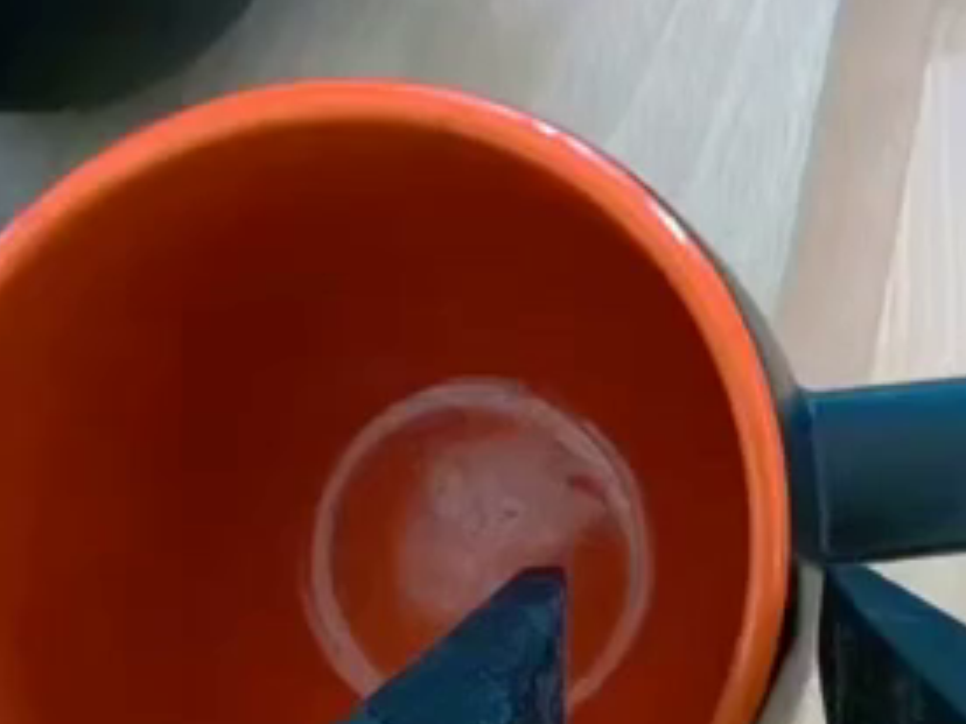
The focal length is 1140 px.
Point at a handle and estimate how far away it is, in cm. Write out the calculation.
Location: (960, 456)
Endpoints: (949, 378), (963, 549)
Apparent span = sqrt((963 - 949)^2 + (549 - 378)^2) = 172 px
True span: about 1.8 cm
Distance from the camera = focal length * true span / apparent span = 1140 * 1.8 / 172 = 11.9 cm
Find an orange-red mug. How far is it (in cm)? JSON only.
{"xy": [299, 473], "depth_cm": 15.0}
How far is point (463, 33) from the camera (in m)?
0.220
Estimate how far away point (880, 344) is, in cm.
35.4
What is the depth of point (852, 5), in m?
0.369
